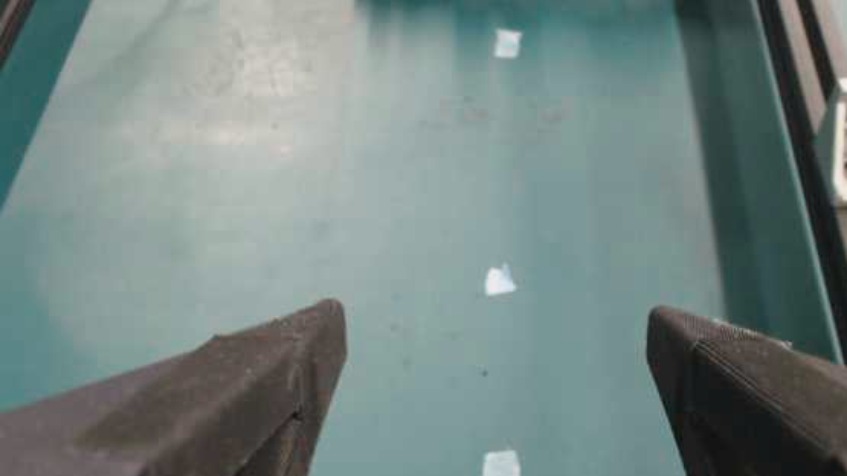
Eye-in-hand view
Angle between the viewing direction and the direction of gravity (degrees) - 41°
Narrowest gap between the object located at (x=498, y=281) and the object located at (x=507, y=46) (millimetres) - 110 millimetres
